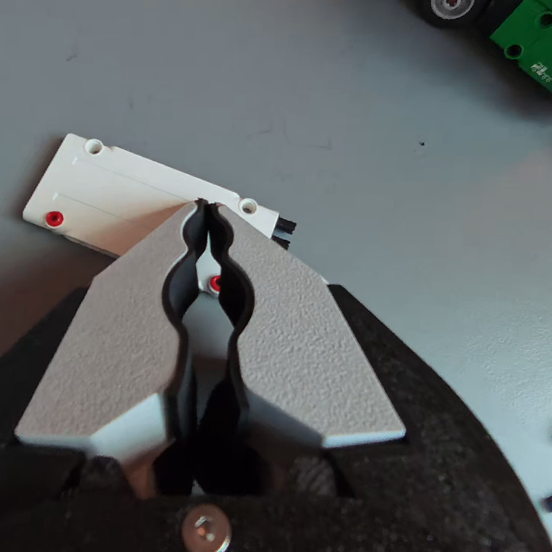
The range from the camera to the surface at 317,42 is 7 in.
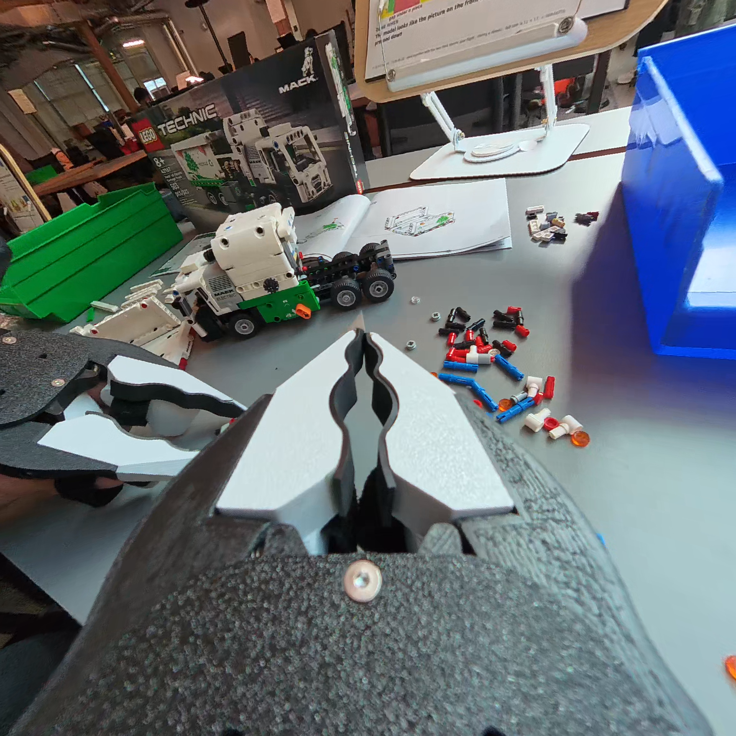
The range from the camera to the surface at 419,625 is 2 in.
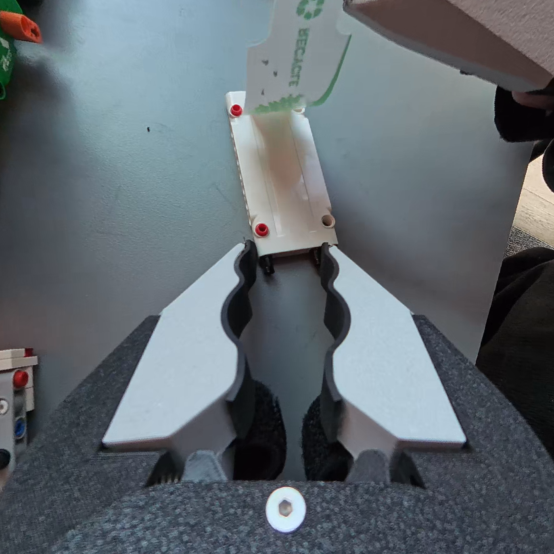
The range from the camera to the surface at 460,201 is 7 in.
